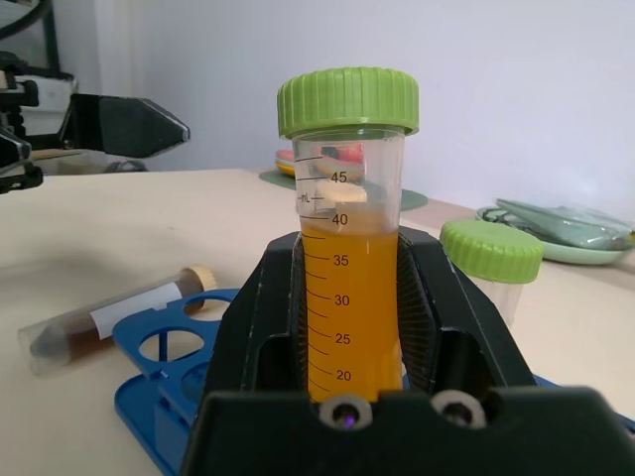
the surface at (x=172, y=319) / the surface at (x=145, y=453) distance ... 60 mm
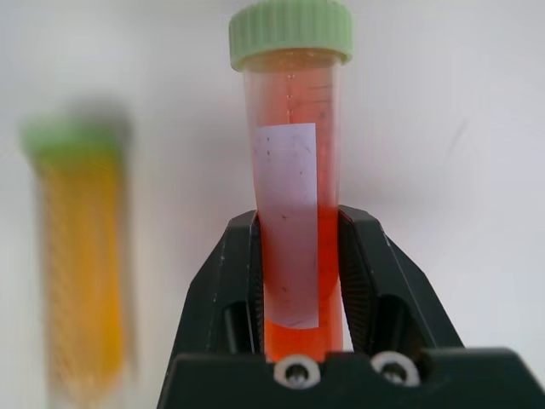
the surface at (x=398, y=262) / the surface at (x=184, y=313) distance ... 44 mm
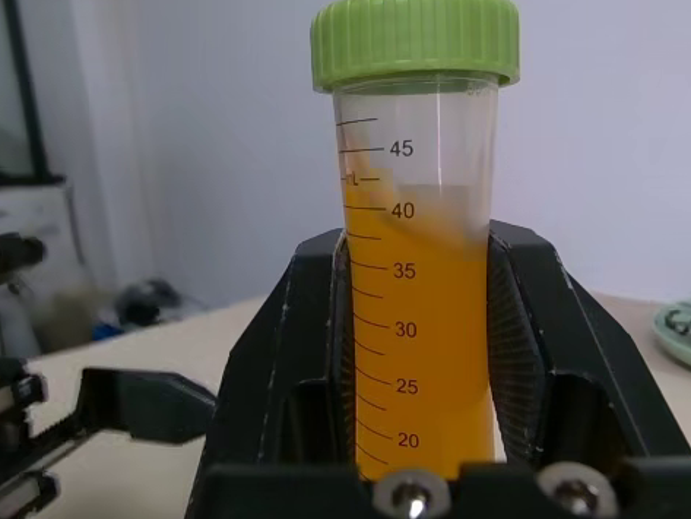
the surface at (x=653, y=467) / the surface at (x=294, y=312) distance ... 44 mm
